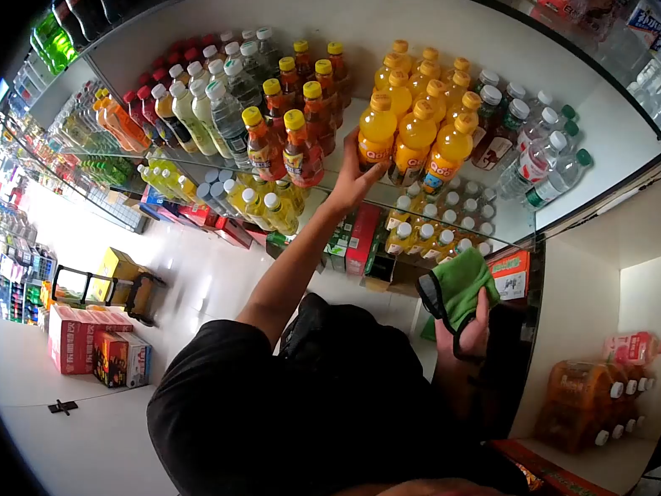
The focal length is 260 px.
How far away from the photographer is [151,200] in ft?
3.963

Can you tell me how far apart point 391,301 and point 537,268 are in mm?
1176

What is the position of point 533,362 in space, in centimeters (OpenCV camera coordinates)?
(41.9, 24.5, 37.3)

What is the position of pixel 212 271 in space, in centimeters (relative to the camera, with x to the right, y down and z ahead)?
(-86.2, 16.8, 172.3)

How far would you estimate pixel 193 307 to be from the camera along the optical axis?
1645 millimetres

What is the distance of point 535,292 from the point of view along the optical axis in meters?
0.454

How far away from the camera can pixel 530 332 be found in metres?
0.421

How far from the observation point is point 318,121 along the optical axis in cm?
44.4

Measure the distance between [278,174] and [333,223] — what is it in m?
0.173

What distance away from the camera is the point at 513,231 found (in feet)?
1.900

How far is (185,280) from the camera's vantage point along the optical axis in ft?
5.915

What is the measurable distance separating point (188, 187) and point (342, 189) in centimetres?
75.0

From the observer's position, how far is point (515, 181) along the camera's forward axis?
419mm

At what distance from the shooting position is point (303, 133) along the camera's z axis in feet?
1.282

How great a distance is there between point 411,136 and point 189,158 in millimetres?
611

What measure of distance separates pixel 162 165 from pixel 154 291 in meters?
1.340

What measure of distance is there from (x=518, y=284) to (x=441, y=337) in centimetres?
33.5

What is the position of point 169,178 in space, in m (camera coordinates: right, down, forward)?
(-0.649, -0.273, 0.858)
